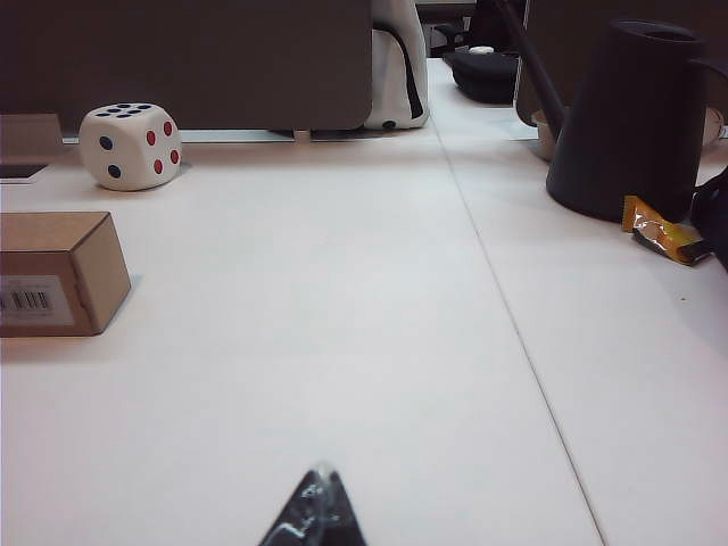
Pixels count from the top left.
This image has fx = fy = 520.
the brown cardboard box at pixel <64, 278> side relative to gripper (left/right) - Left
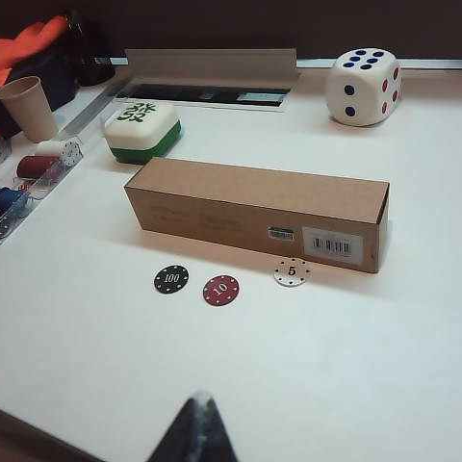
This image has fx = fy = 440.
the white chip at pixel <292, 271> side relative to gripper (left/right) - Right
